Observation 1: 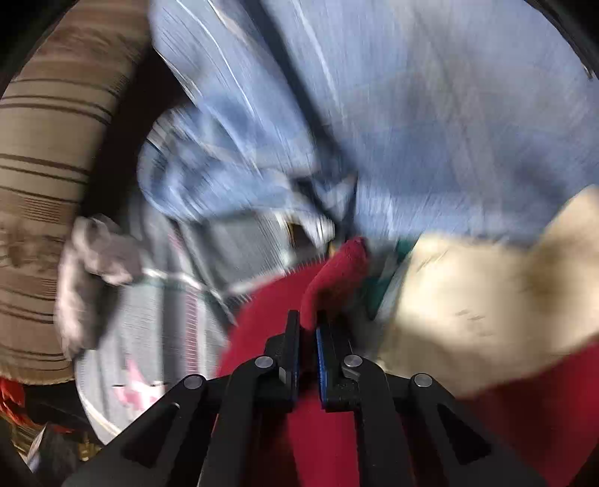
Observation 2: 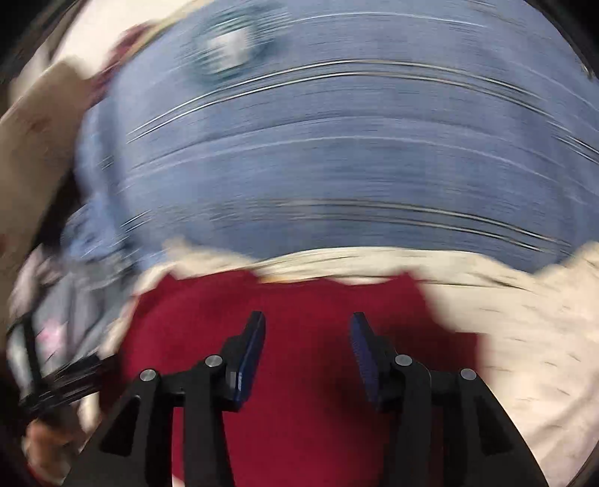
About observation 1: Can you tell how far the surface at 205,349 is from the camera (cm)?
17.7
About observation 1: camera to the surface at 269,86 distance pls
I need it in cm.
14.0
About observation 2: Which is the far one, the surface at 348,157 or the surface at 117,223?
surface at 117,223
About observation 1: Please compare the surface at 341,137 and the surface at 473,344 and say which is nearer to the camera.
surface at 473,344
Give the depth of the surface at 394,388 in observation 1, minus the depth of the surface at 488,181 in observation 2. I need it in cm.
-11.8
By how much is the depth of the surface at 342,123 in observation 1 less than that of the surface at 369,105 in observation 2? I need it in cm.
5.8
